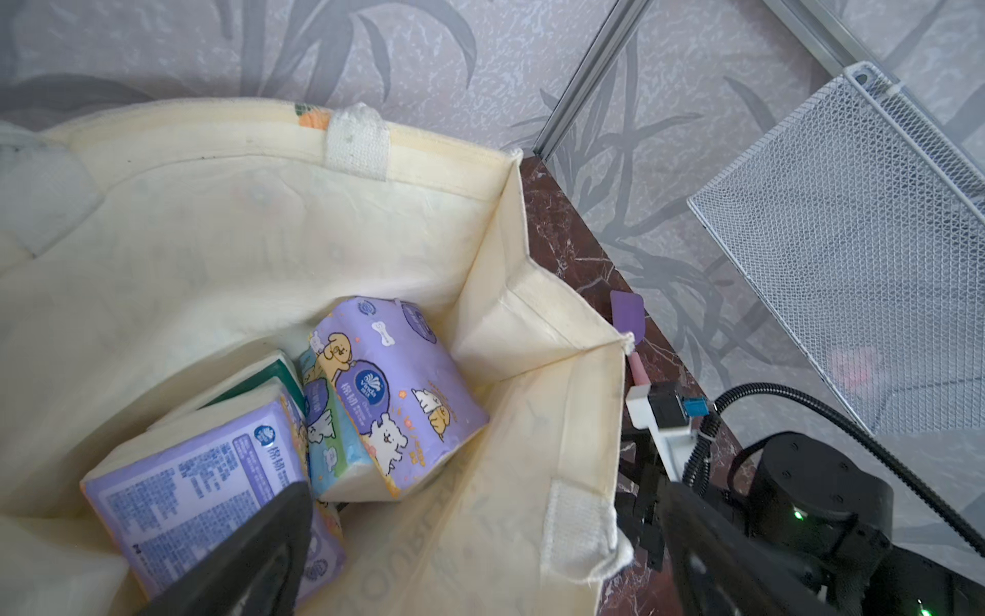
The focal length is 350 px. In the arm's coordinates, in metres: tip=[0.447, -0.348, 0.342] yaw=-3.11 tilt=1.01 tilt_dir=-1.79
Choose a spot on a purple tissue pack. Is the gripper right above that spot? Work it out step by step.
Purple tissue pack: pixel (415, 414)
Going straight down, the gripper lands at: (394, 504)
Gap right in the image ≈ 0.004 m
Gap up in the image ≈ 0.052 m
Image right, in the arm's axes = (cos(yaw), sin(yaw)) = (cos(-3.11), sin(-3.11)) = (-1.000, -0.032)
Image up, in the arm's axes = (-sin(yaw), cos(yaw)) = (0.032, -1.000)
Move = gap right · image right + gap up · image up = 0.004 · (-1.000, -0.032) + 0.052 · (0.032, -1.000) = (-0.002, -0.052) m
Target = tip + move = (0.447, -0.348) + (-0.002, -0.052) = (0.445, -0.400) m
Distance to move = √((-0.002)² + (-0.052)²) = 0.052 m
Lined up (within 0.02 m)? 0.052 ≥ 0.02, so no
